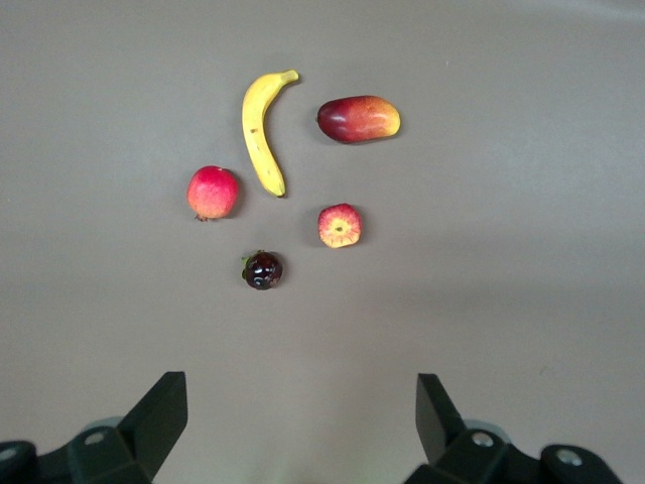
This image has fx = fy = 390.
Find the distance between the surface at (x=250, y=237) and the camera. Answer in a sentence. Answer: The surface at (x=250, y=237) sits 648 mm from the camera.
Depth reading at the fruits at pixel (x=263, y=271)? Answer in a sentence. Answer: In camera coordinates, the fruits at pixel (x=263, y=271) have a depth of 609 mm.
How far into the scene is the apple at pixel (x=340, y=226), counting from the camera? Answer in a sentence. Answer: The depth of the apple at pixel (x=340, y=226) is 575 mm.
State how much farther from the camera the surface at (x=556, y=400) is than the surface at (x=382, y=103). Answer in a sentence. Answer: Seen from the camera, the surface at (x=556, y=400) lies further off than the surface at (x=382, y=103) by about 102 mm.
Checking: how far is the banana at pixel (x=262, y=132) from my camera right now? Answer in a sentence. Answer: The camera depth at the banana at pixel (x=262, y=132) is 592 mm.
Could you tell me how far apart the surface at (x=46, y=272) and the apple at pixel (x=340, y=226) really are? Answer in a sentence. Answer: distance from the surface at (x=46, y=272) to the apple at pixel (x=340, y=226) is roughly 520 mm
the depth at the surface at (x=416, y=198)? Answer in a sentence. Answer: The camera's distance to the surface at (x=416, y=198) comes out to 625 mm.
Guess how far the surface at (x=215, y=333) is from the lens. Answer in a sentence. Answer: From the viewpoint of this photo, the surface at (x=215, y=333) is 677 mm away.
